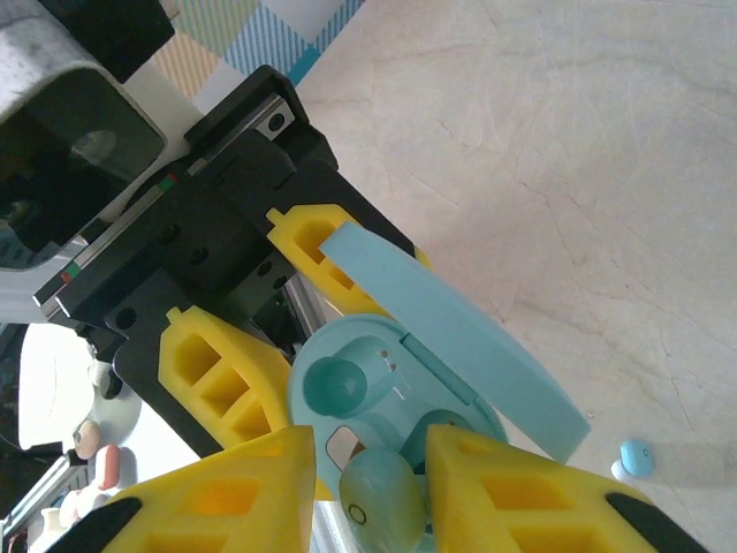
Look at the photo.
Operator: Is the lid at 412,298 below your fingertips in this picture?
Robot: No.
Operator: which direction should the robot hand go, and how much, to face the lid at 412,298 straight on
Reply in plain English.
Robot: Jog 8 mm to the right and 29 mm up.
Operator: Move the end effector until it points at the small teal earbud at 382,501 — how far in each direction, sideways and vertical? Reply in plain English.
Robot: That's 2 mm to the right and 4 mm down.
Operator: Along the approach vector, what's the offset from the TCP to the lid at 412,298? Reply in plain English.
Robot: 12 mm from the fingertips.
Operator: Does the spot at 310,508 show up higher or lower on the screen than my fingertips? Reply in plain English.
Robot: The spot at 310,508 is lower in the picture.
